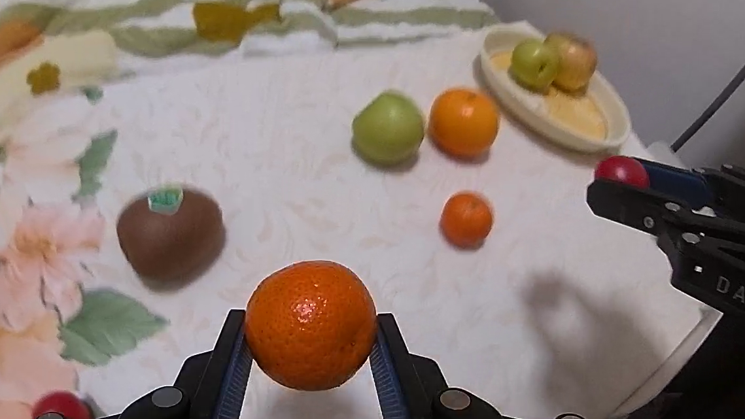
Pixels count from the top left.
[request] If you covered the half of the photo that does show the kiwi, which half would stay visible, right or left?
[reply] Right
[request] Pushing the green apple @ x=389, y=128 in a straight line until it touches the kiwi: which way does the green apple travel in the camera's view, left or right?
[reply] Left
